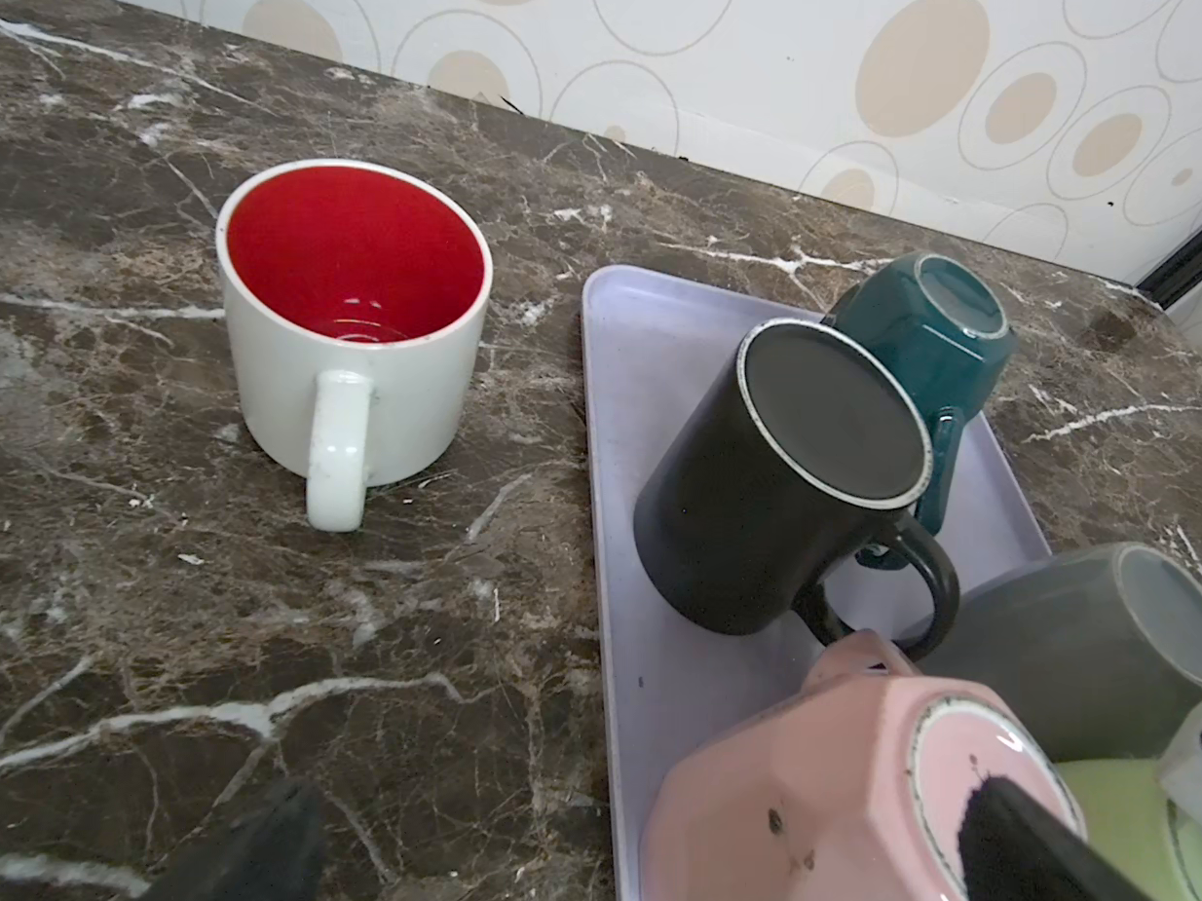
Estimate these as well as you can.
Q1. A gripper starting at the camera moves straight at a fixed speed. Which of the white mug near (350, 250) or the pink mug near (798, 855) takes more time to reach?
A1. the white mug

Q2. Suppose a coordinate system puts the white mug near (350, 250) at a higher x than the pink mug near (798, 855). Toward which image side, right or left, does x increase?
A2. left

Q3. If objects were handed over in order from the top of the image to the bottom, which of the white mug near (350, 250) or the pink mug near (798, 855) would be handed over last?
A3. the pink mug

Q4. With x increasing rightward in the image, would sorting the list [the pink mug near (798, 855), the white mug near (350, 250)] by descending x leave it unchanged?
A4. yes

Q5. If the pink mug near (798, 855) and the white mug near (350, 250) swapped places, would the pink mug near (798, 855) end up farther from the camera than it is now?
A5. yes

